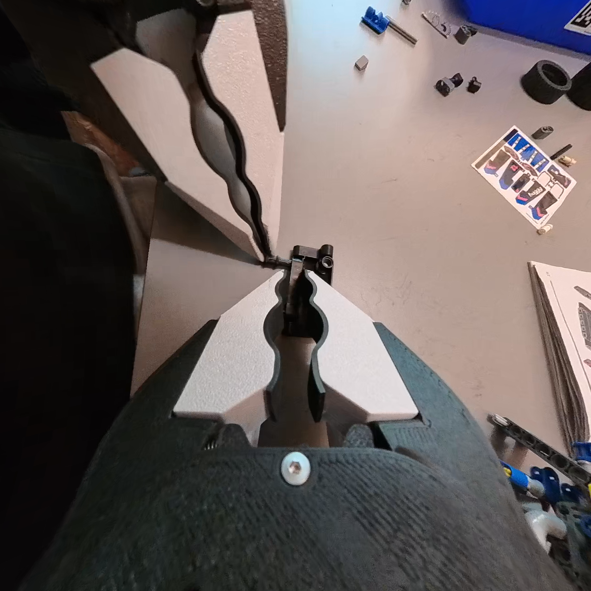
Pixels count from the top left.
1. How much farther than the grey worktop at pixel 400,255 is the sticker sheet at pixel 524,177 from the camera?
Behind the grey worktop at pixel 400,255, at a greater camera distance, sits the sticker sheet at pixel 524,177, by 4.6 centimetres.
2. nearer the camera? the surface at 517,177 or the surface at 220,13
Comparing the surface at 517,177 and the surface at 220,13, the smaller distance from the camera belongs to the surface at 220,13.
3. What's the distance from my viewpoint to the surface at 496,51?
In camera coordinates, the surface at 496,51 has a depth of 27.0 centimetres.
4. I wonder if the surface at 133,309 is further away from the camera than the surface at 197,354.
yep
